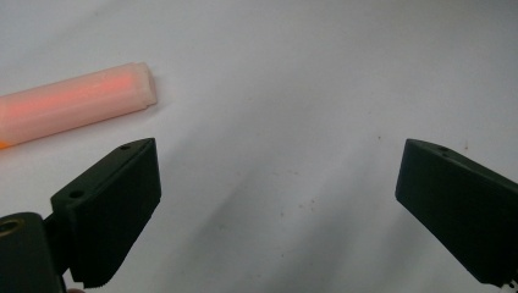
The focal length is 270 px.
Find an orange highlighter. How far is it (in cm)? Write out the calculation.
Location: (56, 106)
Edges: (67, 79), (80, 126)
Apparent size = √((80 − 67)² + (126 − 79)²) = 49 px
True size ≈ 2.7 cm
Depth = focal length × true size ÷ apparent size = 270 × 2.7 ÷ 49 = 14.9 cm
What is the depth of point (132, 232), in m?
0.080
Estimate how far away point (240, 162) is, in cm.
13.4
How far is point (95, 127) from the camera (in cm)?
14.6
